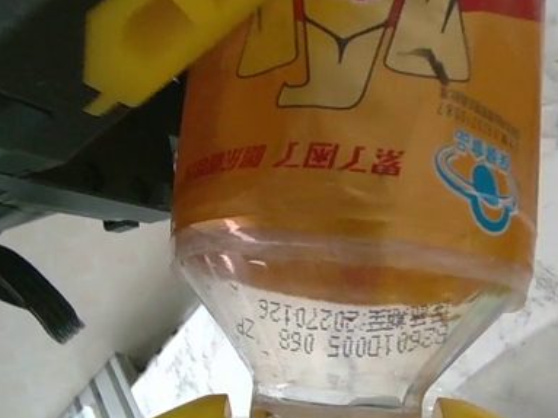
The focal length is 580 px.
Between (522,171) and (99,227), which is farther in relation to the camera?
(99,227)

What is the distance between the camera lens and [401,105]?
0.08 meters

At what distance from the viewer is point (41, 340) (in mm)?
668

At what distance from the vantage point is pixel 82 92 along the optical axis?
0.07 metres

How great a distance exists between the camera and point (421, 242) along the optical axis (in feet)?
0.24

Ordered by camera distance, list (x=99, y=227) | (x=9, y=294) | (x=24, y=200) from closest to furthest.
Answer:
(x=24, y=200)
(x=9, y=294)
(x=99, y=227)

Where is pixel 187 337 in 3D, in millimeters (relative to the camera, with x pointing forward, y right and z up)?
(662, -103, -146)

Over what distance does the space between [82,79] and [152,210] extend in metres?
0.06

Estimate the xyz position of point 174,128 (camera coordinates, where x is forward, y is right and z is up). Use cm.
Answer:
(14.1, -2.5, 1.9)

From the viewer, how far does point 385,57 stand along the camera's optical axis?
76mm

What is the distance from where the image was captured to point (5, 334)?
2.105ft

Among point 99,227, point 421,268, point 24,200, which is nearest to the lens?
point 421,268

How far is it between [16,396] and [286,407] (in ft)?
2.31

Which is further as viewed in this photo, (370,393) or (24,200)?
(24,200)

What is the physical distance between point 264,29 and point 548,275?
0.42 metres

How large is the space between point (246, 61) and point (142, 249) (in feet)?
2.03

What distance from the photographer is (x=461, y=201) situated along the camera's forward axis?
0.246ft

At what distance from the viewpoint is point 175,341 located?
0.67m

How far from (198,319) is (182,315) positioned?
0.308 feet

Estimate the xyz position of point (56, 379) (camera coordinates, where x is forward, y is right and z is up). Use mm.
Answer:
(702, -265, -204)

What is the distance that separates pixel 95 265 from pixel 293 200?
62.3 cm

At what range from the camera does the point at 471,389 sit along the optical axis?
429 mm

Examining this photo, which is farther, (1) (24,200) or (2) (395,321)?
(1) (24,200)
